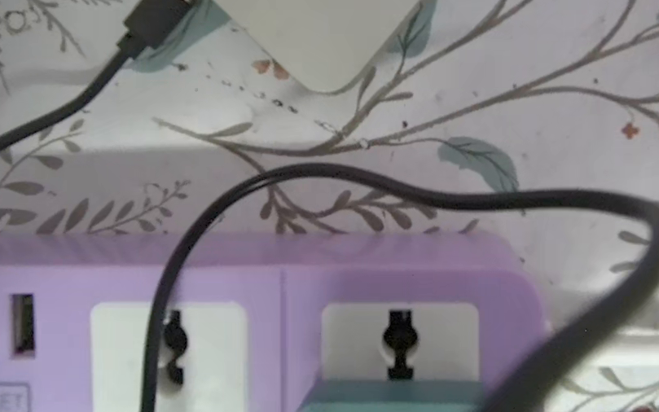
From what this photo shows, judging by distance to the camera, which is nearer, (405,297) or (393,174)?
(405,297)

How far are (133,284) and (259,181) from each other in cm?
3.9

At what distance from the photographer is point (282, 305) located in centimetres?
12.3

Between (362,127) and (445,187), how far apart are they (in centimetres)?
2.7

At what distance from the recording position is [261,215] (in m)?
0.152

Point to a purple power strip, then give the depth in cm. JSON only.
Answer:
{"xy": [192, 278], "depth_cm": 12.5}

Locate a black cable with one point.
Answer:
(386, 187)

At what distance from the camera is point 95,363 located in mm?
131

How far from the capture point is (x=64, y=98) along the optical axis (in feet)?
0.511

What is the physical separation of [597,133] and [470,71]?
3.8 cm

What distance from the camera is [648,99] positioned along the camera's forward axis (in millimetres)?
134

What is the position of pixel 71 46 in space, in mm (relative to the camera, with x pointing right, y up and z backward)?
(-68, 41, -154)

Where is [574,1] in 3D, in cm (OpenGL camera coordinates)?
(6.5, 5.1, -13.4)

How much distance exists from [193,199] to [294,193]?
27 millimetres

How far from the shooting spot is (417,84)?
0.142 metres

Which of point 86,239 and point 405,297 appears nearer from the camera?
point 405,297

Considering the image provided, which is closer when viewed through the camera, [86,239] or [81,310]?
[81,310]

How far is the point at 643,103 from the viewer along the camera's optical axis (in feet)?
0.442

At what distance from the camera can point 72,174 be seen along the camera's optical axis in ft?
0.519
